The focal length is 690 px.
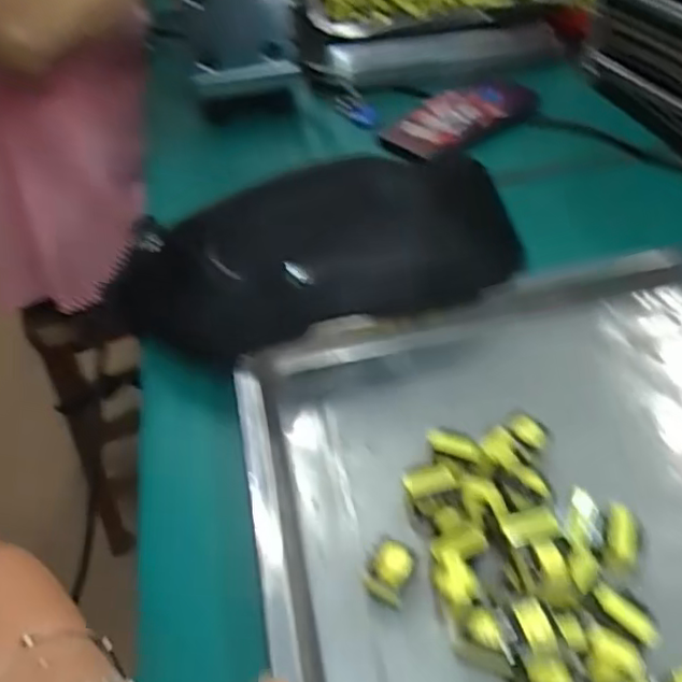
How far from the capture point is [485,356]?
1.430 ft

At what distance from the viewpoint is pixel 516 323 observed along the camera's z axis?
444 millimetres

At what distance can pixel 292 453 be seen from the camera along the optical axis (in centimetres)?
37.5

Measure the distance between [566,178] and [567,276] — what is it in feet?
0.648

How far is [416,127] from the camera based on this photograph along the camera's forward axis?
0.652m

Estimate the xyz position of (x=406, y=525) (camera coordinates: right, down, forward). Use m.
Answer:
(0.033, 0.094, 0.353)

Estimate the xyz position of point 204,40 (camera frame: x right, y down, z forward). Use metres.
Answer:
(-0.148, -0.327, 0.748)

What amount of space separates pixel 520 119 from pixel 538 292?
278mm

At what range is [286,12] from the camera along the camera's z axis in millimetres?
695

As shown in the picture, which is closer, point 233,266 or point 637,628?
point 637,628

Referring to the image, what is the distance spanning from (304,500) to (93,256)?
559 mm

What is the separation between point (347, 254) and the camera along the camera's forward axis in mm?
438

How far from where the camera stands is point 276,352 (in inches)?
16.78

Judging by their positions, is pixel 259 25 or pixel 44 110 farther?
pixel 44 110

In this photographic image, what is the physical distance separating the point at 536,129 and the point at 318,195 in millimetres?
306

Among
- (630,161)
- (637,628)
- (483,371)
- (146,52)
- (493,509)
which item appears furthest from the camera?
(146,52)

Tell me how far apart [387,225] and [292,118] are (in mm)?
332

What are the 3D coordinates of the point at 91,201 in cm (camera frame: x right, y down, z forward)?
(-28.0, -15.7, 77.5)

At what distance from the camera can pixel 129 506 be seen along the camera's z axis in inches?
50.11

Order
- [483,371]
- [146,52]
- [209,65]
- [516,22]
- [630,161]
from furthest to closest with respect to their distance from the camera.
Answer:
1. [146,52]
2. [516,22]
3. [209,65]
4. [630,161]
5. [483,371]

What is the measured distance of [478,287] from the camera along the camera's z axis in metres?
0.442

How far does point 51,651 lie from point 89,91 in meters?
0.653

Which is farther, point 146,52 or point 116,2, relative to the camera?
point 146,52
